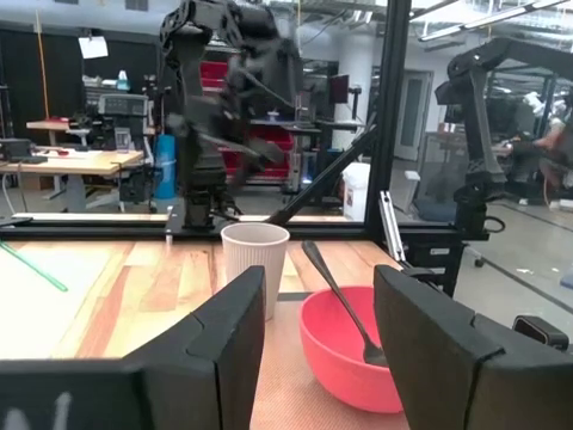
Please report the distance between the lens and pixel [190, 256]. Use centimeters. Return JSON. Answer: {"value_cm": 67.7}
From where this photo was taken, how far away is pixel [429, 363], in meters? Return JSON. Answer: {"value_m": 0.073}
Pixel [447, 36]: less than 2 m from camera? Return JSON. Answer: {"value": false}
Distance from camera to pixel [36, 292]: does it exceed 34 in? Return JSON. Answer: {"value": false}
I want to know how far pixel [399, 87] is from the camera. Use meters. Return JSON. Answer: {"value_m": 0.751}
